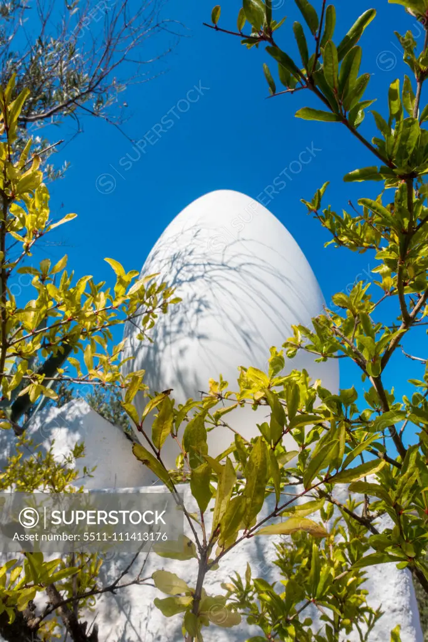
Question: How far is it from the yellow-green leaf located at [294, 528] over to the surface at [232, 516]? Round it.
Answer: approximately 0.05 metres

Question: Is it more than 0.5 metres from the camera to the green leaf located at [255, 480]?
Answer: nope

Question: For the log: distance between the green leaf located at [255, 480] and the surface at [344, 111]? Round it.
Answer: approximately 0.31 metres

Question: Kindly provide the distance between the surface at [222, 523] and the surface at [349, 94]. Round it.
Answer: approximately 0.35 metres

